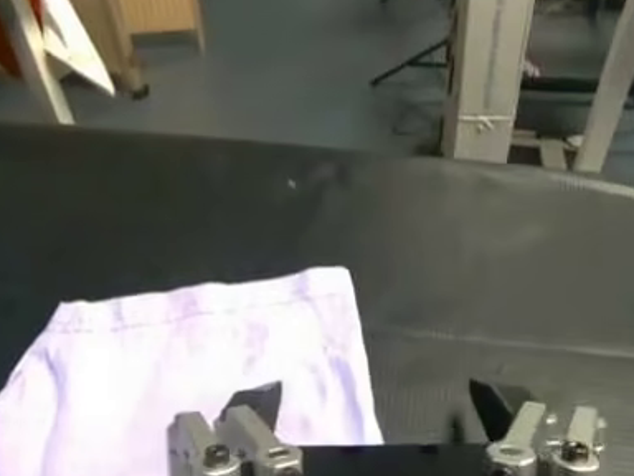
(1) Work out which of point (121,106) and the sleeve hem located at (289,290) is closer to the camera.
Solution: The sleeve hem located at (289,290)
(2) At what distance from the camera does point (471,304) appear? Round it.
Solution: 0.3 m
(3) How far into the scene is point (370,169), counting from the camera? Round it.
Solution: 0.4 m
